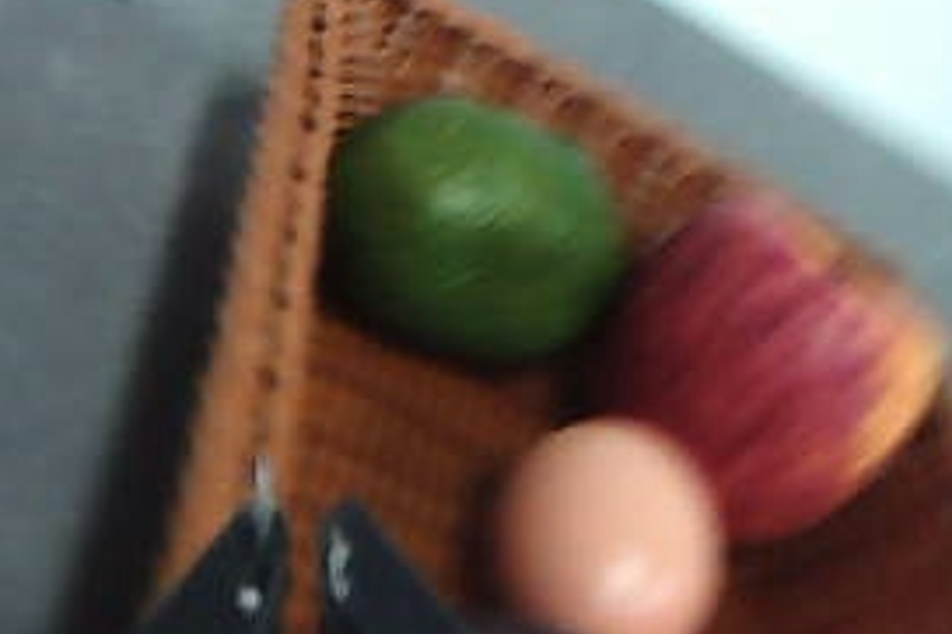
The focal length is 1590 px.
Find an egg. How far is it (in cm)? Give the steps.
Location: (607, 527)
Opposite edges: (508, 478), (716, 594)
Size in pixels = √((716 − 508)² + (594 − 478)²) = 238 px
True size ≈ 4.5 cm
Distance from the camera = focal length × true size ÷ size in pixels = 1590 × 4.5 ÷ 238 = 30.1 cm
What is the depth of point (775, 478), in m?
0.355
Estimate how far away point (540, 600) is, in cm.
29.9
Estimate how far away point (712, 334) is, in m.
0.355
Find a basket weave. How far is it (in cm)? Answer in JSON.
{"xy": [904, 614], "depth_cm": 35.2}
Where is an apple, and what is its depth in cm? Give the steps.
Location: (796, 366)
Opposite edges: (658, 249), (873, 470)
Size in pixels = √((873 − 658)² + (470 − 249)²) = 308 px
True size ≈ 6.8 cm
Distance from the camera = focal length × true size ÷ size in pixels = 1590 × 6.8 ÷ 308 = 35.1 cm
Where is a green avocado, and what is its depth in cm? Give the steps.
Location: (474, 225)
Opposite edges: (433, 347), (510, 114)
Size in pixels = √((510 − 433)² + (347 − 114)²) = 245 px
True size ≈ 5.6 cm
Distance from the camera = focal length × true size ÷ size in pixels = 1590 × 5.6 ÷ 245 = 36.3 cm
